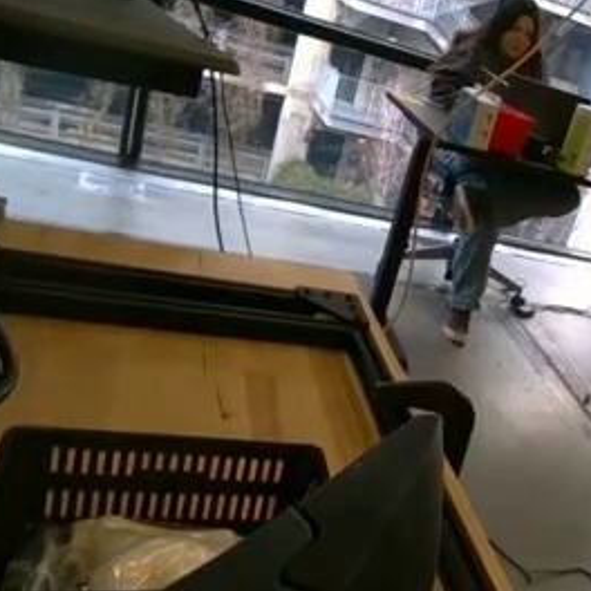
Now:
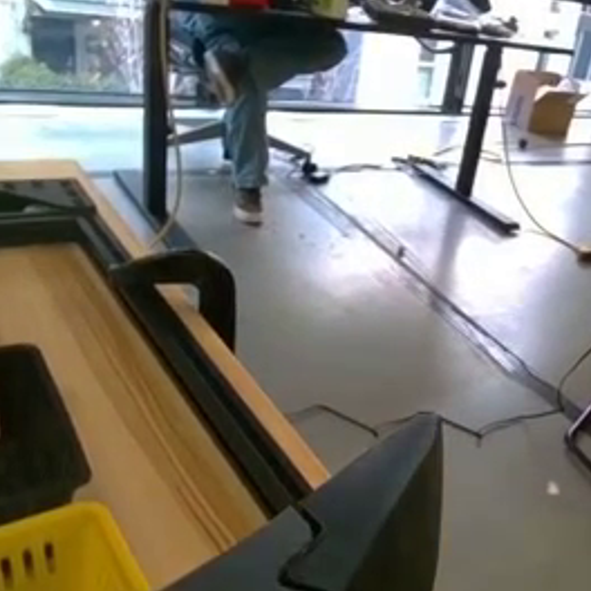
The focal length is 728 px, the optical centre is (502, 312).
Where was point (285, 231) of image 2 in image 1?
[484, 356]
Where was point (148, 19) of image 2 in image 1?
[416, 152]
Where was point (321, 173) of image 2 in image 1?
[527, 308]
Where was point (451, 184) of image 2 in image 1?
out of view
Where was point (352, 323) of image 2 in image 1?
[527, 459]
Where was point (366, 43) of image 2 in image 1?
out of view
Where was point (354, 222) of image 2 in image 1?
[549, 361]
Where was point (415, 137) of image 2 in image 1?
out of view
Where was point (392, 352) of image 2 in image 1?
[560, 498]
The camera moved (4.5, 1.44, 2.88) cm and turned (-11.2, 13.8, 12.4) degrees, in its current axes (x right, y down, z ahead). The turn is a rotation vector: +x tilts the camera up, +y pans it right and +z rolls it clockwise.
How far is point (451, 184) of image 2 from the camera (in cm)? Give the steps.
Same point in image 1: out of view, so can't triangulate
Depth by eye ≈ 347.3 cm
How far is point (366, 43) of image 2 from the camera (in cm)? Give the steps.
Same point in image 1: out of view, so can't triangulate
Depth by eye ≈ 389.1 cm
